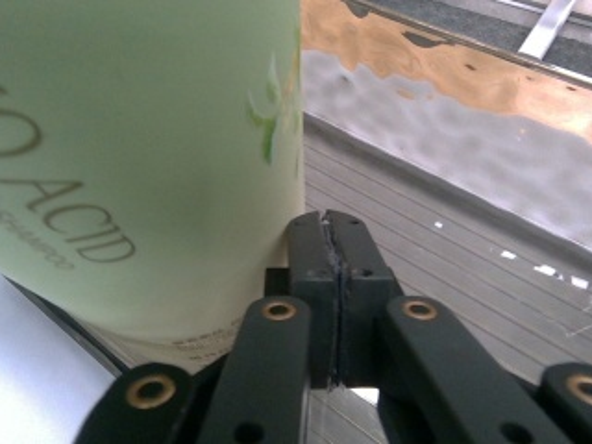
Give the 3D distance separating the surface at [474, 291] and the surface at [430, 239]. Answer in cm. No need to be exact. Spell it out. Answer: Three centimetres.
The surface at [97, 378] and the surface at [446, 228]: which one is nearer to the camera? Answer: The surface at [97, 378].
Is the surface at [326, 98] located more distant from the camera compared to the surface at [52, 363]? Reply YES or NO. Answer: YES.
